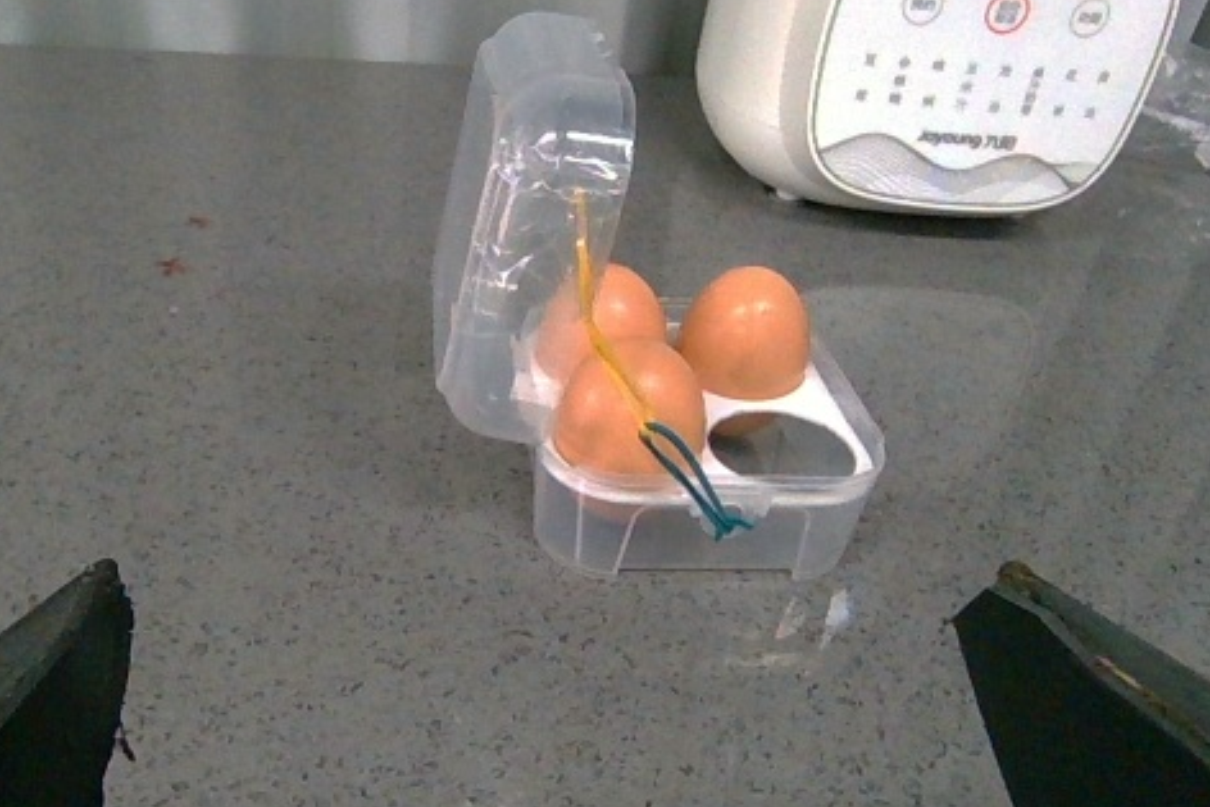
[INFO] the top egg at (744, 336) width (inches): 1.5
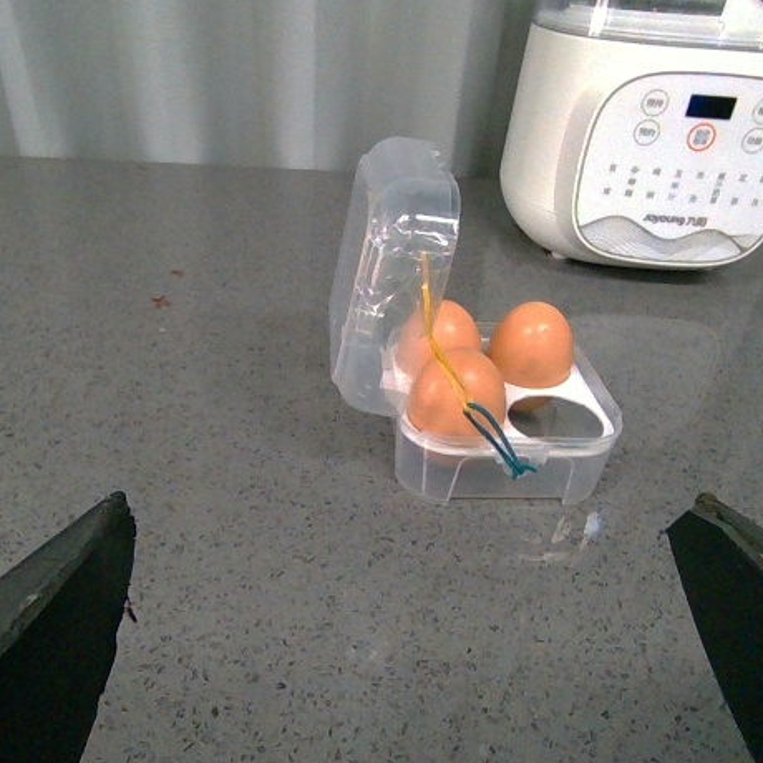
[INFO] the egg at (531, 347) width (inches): 1.5
